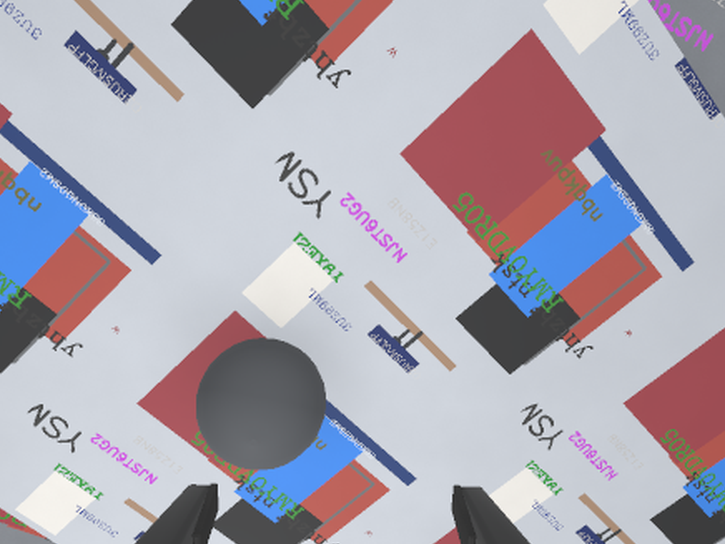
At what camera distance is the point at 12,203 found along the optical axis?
0.721 feet

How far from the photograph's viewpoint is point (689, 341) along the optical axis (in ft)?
0.862

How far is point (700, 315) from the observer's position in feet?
0.847

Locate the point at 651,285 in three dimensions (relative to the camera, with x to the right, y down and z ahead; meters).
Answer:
(0.140, 0.006, 0.251)

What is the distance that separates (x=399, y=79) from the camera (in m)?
0.214

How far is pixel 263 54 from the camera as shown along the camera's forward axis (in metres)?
0.207

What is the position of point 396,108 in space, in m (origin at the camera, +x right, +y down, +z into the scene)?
(0.014, -0.069, 0.217)

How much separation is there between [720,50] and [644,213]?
0.073m

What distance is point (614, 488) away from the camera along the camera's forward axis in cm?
29.0

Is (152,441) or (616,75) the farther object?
(152,441)

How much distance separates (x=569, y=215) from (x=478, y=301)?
58 millimetres

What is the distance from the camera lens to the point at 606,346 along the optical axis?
0.261 m

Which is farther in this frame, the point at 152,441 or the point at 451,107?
the point at 152,441

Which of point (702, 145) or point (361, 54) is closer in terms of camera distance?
point (361, 54)

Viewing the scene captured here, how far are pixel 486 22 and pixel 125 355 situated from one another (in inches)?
8.69

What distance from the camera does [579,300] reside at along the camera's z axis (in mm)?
251

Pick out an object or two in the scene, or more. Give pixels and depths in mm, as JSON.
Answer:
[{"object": "ball", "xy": [260, 403], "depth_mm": 199}]

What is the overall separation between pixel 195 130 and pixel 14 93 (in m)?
0.073
